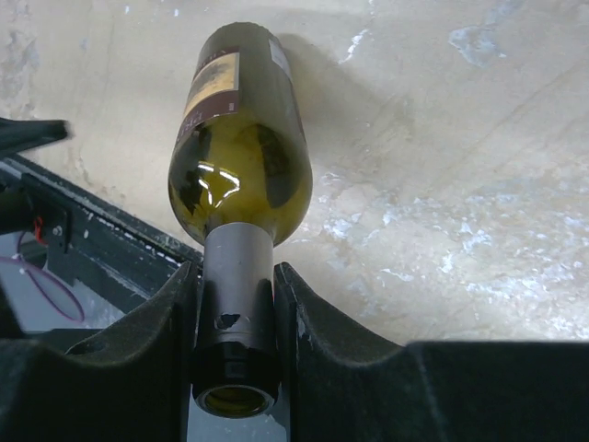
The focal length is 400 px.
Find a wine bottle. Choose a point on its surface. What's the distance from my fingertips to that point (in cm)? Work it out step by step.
Where the fingertips would meet: pixel (236, 268), depth: about 15.0 cm
Wine bottle: pixel (240, 174), depth: about 17.3 cm
Ahead = object depth - fingertip depth = 17.3 - 15.0 = 2.3 cm
Right of the fingertips: about 0.1 cm
Down from the fingertips: about -3.8 cm
Straight-line distance = sqrt(ahead^2 + right^2 + down^2) = sqrt(2.3^2 + 0.1^2 + (-3.8)^2) = 4.4 cm
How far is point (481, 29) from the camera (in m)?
0.260
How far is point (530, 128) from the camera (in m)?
0.257
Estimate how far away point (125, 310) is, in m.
0.529
